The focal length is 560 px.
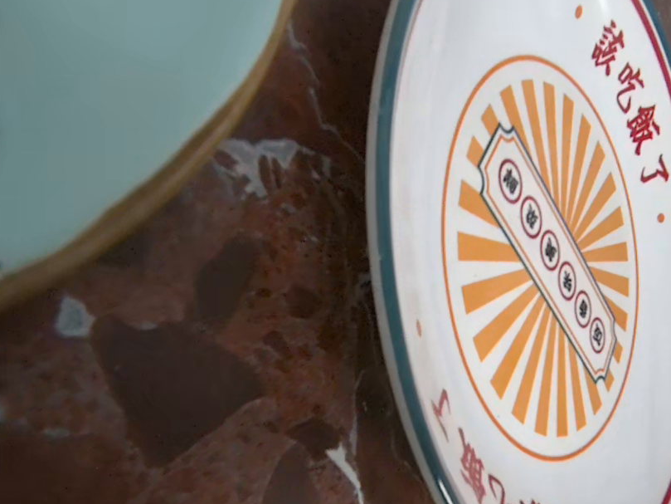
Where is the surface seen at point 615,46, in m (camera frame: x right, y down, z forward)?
(0.106, -0.071, 0.211)

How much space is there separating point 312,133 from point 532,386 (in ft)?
0.327

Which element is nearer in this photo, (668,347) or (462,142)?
(462,142)

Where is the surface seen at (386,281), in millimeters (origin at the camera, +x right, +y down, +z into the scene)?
(10, 6, 106)

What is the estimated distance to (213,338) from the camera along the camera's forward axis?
10.9cm

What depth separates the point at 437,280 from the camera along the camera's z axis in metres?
0.144

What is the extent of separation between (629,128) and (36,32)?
0.692 feet

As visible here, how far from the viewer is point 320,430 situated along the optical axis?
0.121 metres

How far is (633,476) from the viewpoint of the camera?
0.190 m

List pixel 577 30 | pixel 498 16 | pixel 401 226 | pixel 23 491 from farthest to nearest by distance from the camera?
1. pixel 577 30
2. pixel 498 16
3. pixel 401 226
4. pixel 23 491

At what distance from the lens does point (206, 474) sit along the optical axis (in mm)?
104

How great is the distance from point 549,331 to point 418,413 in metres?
0.089

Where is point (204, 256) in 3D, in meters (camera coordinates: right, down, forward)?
(-0.024, 0.002, 0.111)

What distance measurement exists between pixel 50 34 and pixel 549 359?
0.154m

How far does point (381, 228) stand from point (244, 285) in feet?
0.099

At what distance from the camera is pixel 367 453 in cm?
12.9

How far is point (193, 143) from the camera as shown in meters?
0.085

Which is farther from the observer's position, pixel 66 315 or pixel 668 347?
pixel 668 347

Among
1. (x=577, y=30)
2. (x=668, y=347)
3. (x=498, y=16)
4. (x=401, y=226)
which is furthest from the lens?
(x=668, y=347)

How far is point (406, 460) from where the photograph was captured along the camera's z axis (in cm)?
13.7

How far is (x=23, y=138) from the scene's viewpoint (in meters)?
0.079
